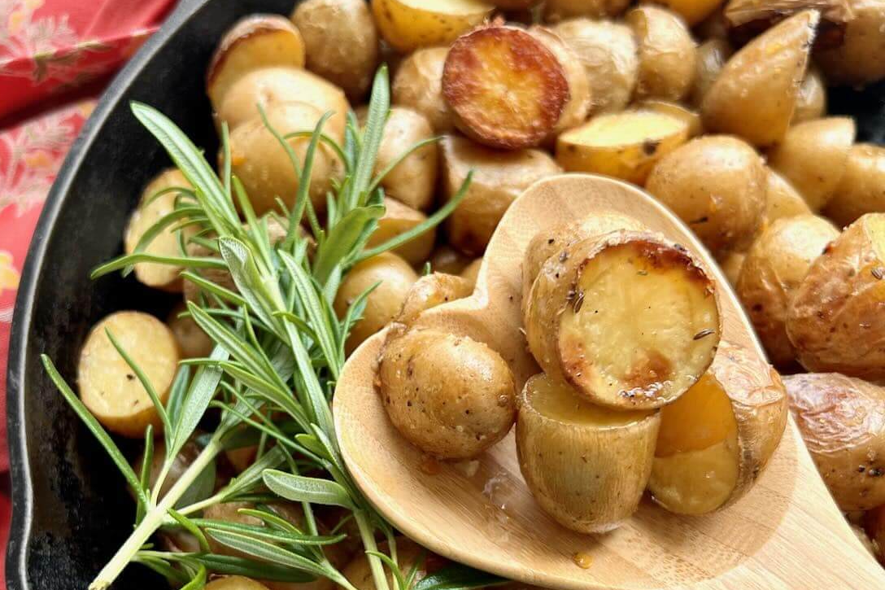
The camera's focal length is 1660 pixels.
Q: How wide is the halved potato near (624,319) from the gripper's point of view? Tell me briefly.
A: Around 32 mm across.
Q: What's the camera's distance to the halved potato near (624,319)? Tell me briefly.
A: It's about 299 mm away.
